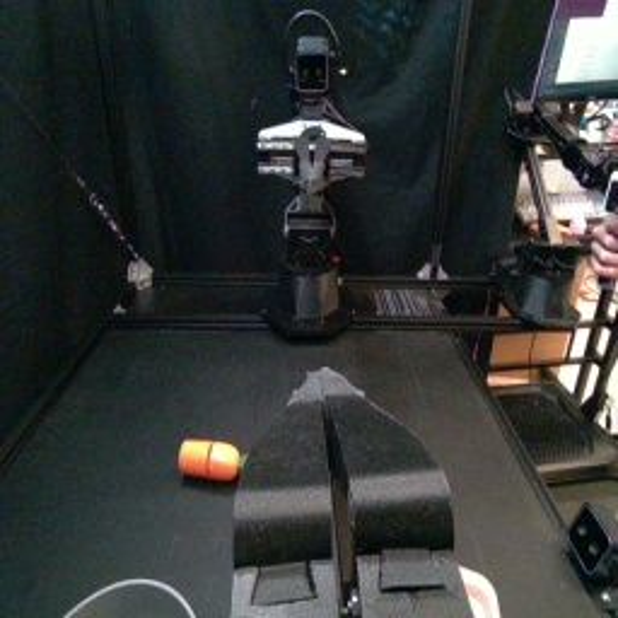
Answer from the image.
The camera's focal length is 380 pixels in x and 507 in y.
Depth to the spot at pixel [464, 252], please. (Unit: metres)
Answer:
1.031 metres
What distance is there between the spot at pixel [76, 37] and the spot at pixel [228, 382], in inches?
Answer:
24.9 inches
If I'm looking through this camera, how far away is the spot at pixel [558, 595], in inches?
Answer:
15.5 inches
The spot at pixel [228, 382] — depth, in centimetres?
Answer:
67.3 centimetres
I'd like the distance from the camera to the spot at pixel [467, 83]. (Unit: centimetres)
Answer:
90.2 centimetres
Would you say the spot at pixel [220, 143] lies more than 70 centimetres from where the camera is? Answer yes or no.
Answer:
yes
